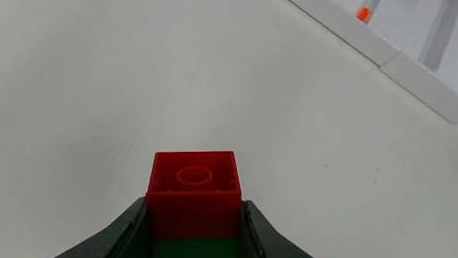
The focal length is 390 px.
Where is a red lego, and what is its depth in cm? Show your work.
Location: (194, 193)
Edges: (146, 194), (240, 194)
Apparent size = 240 - 146 = 94 px
Physical size ≈ 3.1 cm
Depth = focal length × physical size / apparent size = 390 × 3.1 / 94 = 12.9 cm
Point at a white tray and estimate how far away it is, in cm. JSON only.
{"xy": [438, 39], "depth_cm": 52.2}
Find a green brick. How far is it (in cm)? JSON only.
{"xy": [196, 257], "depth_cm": 14.1}
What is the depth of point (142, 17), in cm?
41.8
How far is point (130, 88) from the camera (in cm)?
39.2
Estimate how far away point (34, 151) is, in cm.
34.9
